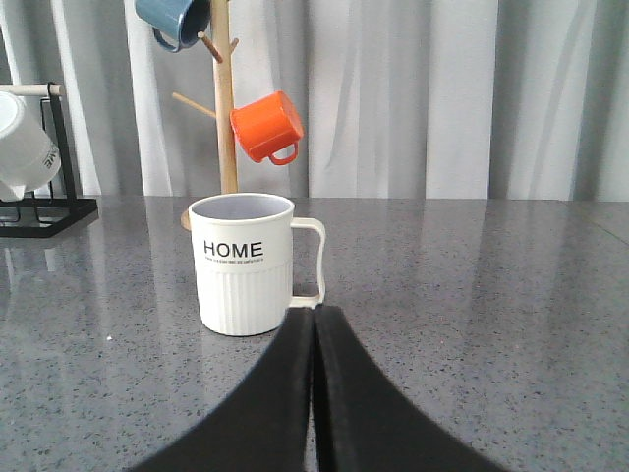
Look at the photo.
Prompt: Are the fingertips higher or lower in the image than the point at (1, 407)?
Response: higher

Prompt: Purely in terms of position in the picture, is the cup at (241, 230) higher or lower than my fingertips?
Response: higher

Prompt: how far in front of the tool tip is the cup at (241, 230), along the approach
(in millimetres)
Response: 225 mm

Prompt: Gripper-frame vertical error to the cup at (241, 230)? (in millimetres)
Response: down by 55 mm

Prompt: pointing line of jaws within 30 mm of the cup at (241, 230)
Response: no

